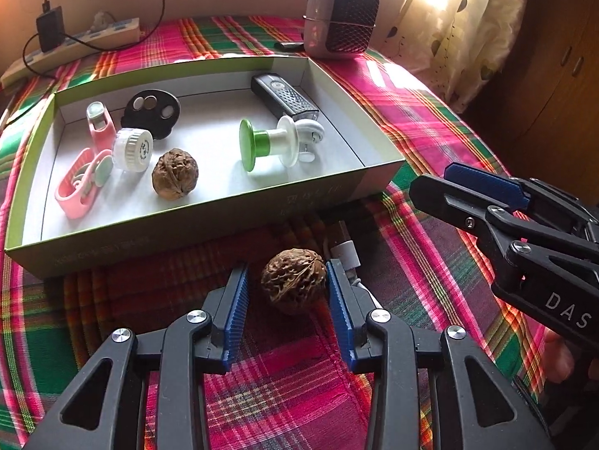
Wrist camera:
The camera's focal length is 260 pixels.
> width of the walnut at x=294, y=276? Use a full sentence.
The walnut at x=294, y=276 measures 1.1 in across.
> What depth does the camera see the plaid cloth at? Use a full sentence.
The depth of the plaid cloth is 3.7 in.
> How far is the box at x=127, y=221 from me, looking through this camera? Use a full sentence.
In this image, the depth of the box at x=127, y=221 is roughly 3.6 in.
